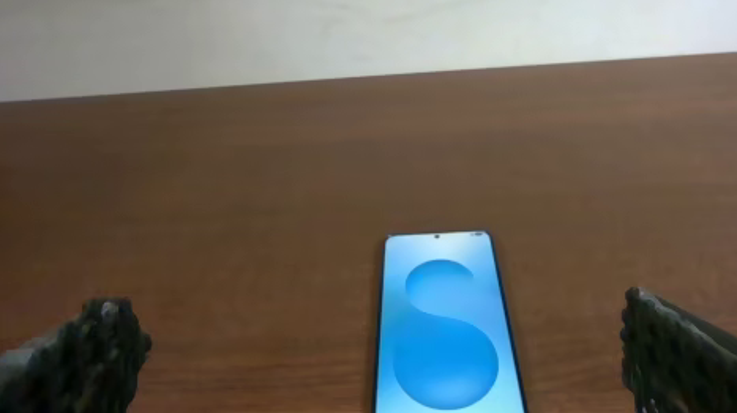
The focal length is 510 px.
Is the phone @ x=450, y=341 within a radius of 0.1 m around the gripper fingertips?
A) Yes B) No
B)
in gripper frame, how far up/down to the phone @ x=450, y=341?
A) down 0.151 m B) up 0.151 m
A)
